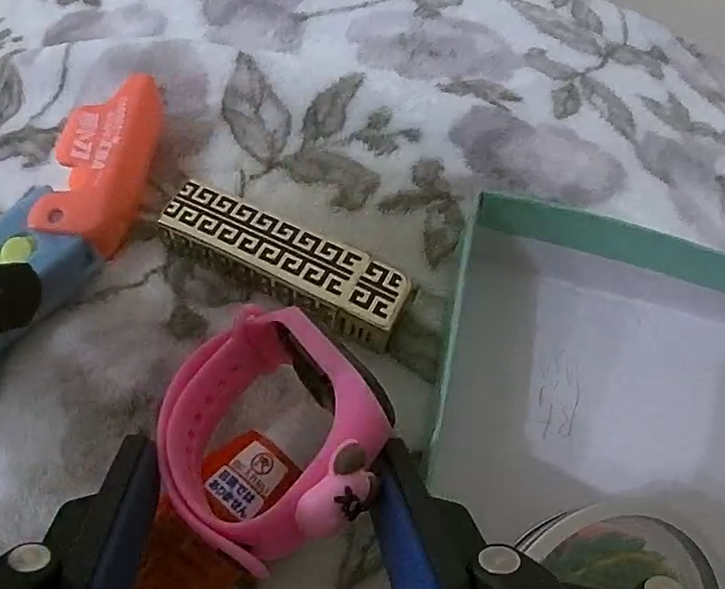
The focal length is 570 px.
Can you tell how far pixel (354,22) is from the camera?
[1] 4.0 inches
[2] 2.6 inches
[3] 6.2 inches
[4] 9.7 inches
4
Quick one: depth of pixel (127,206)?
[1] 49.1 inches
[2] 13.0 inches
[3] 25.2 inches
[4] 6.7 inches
4
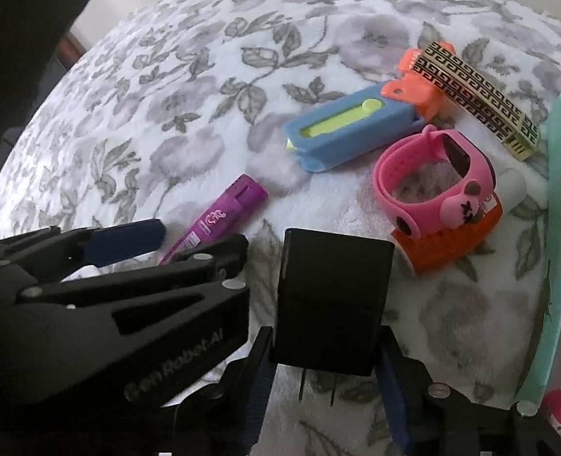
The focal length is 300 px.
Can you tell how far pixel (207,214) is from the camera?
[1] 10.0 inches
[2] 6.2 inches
2
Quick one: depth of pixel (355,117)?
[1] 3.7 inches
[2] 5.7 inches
2
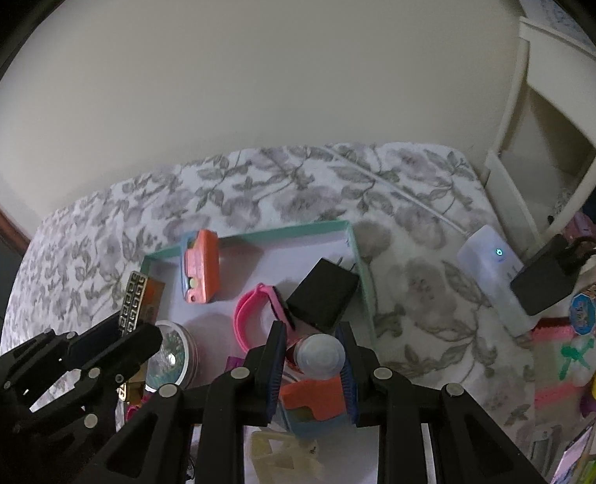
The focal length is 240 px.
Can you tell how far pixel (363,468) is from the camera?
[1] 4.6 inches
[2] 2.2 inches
1
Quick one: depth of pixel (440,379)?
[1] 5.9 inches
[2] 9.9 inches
1
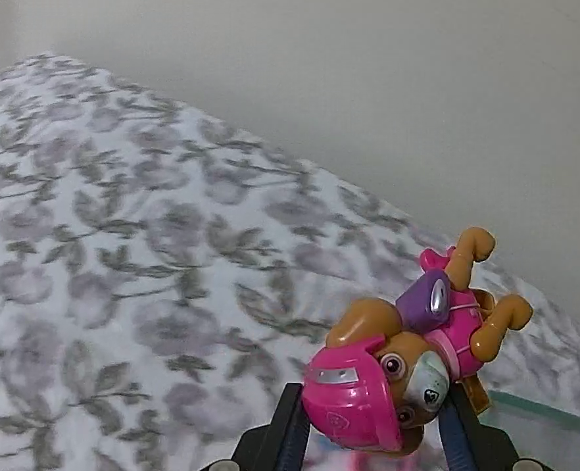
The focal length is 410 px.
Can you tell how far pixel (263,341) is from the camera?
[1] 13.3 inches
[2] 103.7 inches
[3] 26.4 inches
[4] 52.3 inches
1
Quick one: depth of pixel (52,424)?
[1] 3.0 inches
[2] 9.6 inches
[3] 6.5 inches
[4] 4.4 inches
2
